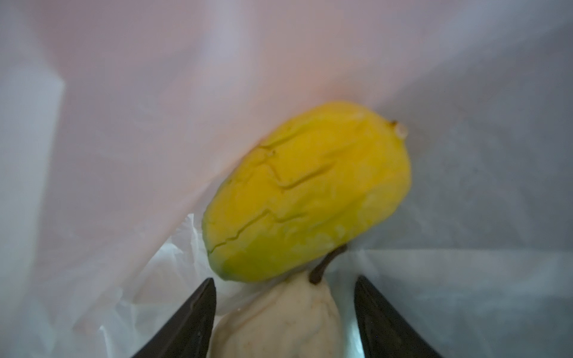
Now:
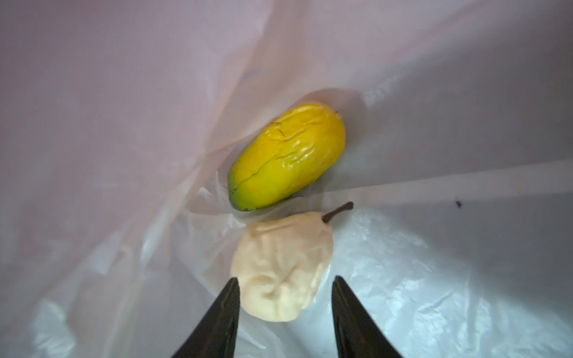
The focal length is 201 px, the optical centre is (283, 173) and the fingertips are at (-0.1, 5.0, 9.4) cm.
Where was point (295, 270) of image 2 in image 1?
out of view
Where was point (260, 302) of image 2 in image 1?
out of view
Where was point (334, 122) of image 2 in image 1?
[385, 146]
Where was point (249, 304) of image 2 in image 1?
out of view
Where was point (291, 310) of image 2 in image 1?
out of view
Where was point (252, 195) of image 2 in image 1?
[237, 268]
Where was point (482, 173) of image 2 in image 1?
out of view
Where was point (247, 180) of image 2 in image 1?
[223, 246]
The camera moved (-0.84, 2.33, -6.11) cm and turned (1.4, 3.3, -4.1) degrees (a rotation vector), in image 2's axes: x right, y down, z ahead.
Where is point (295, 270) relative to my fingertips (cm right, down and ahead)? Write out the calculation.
Same point in image 1: out of view, so can't triangulate
Depth by eye ~ 12.4 cm
Right of the camera ~ 0.8 cm
Down from the camera ~ 5.6 cm
Offset = (right, down, depth) - fingertips = (0.8, 5.6, 12.4) - (-0.1, 5.0, 9.4) = (0.9, 0.6, 3.0) cm
Would the fingertips close on that exact spot? no
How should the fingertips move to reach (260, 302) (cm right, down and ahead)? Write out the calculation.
Same point in image 1: out of view, so can't triangulate
Depth by eye ~ 12.0 cm
Right of the camera ~ -1.3 cm
Down from the camera ~ 7.2 cm
Offset = (right, down, depth) - fingertips = (-1.3, 7.2, 12.0) - (-0.1, 5.0, 9.4) = (-1.2, 2.2, 2.6) cm
Would the fingertips close on that exact spot? no
